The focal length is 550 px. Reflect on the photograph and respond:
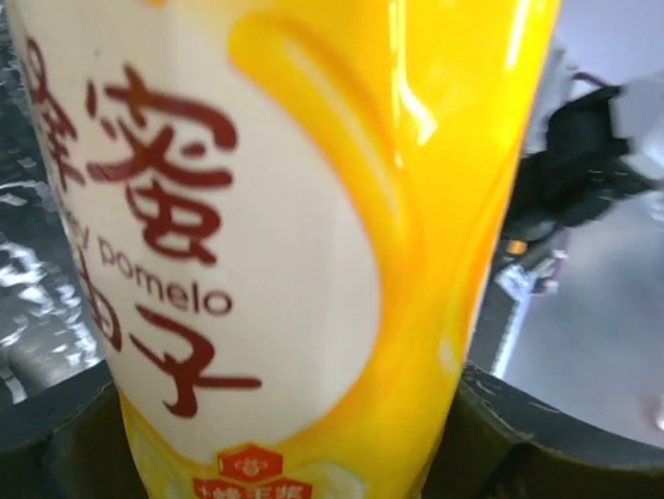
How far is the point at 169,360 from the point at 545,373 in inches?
20.54

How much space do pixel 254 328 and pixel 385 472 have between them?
0.039 meters

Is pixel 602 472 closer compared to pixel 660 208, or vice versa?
pixel 602 472

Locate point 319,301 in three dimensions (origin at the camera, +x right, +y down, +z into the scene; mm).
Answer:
(-2, 6, 66)

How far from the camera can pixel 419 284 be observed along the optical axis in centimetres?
6.9

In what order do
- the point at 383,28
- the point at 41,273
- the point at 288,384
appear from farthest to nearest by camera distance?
the point at 41,273
the point at 288,384
the point at 383,28

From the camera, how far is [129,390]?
81 mm

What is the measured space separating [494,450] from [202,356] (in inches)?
1.78

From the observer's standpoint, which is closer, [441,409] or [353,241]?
[353,241]

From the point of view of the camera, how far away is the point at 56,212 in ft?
1.008

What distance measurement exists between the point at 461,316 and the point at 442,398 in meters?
0.018

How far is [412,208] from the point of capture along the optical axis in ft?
0.205

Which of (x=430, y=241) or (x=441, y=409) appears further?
(x=441, y=409)

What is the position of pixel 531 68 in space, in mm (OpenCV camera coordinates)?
(22, -20, 62)

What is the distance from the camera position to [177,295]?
6.6cm

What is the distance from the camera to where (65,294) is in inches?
11.71

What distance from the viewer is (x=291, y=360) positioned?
7.0 cm

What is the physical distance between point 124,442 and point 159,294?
0.046m

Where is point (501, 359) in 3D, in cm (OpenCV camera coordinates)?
(15.2, 9.9, 49.8)

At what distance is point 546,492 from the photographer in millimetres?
68

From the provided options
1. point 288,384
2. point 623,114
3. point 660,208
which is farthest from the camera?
point 660,208

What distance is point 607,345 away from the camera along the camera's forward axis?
60.5 cm

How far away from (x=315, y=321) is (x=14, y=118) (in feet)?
1.025
